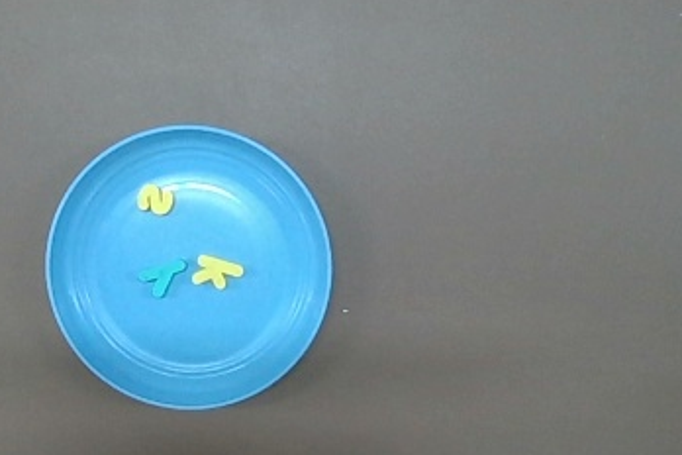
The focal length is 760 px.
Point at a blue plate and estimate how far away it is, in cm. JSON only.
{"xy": [189, 246], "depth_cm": 54.0}
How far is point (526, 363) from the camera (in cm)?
55.1
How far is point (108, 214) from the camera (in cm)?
53.7
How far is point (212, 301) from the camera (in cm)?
54.5
